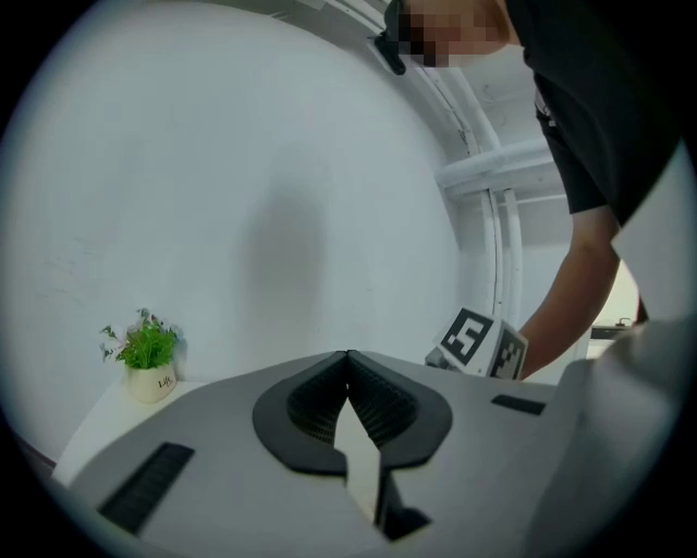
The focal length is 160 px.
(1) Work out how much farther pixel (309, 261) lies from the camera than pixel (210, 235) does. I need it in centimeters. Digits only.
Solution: 16.8
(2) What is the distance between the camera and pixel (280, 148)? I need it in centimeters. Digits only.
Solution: 43.6
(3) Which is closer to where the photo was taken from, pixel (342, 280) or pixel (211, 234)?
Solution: pixel (211, 234)
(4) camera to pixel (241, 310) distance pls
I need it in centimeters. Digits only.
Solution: 38.6
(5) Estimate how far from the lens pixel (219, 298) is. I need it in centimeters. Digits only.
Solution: 35.4
